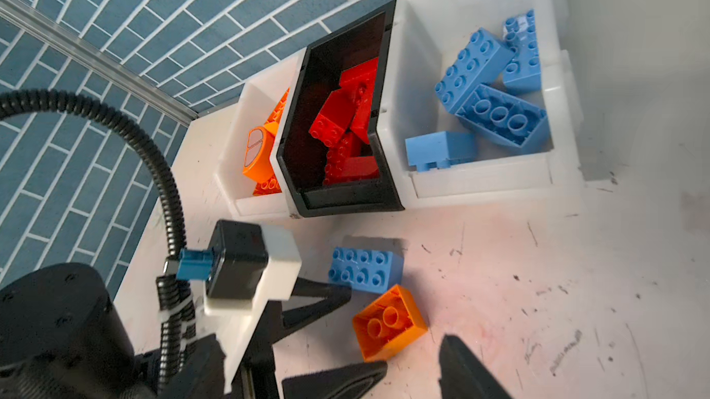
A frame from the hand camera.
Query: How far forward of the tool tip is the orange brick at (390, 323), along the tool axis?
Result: Approximately 12 cm.
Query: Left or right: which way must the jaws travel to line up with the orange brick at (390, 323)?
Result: That's right.
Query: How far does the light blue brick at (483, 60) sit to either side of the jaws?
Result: Close to 13 cm to the right.
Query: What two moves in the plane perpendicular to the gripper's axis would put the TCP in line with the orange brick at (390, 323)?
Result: Shift 5 cm to the right and 13 cm down.
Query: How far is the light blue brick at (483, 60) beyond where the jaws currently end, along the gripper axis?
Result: Approx. 23 cm.
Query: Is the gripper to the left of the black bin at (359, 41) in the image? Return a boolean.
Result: True
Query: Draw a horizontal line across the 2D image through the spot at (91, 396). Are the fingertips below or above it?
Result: In the 2D image, the fingertips are above the spot at (91, 396).
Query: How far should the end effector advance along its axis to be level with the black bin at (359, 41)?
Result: About 33 cm.
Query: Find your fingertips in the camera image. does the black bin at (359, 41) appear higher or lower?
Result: In the camera image, the black bin at (359, 41) appears higher than the fingertips.
